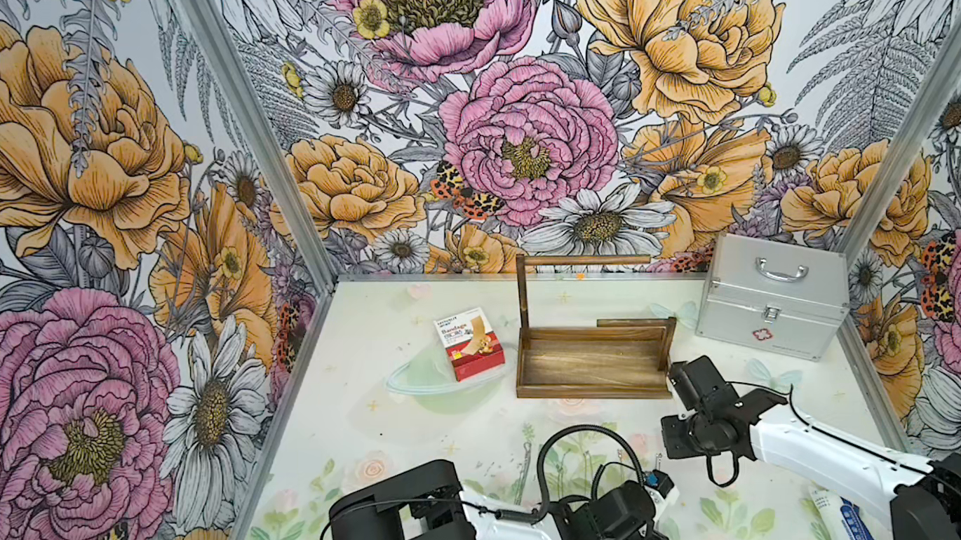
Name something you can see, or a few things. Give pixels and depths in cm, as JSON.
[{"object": "red white small box", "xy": [473, 348], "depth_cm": 105.7}]
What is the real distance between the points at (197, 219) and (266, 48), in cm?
30.8
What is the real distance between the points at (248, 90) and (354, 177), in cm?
22.3
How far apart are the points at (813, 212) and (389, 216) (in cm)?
91.4
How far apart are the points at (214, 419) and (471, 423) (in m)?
0.42
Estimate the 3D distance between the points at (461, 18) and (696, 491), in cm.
87.7
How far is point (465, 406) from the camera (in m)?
1.03
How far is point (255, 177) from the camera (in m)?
1.00
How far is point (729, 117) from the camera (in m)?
0.98
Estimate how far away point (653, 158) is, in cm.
103.9
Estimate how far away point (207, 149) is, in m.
0.86
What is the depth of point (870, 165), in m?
1.06
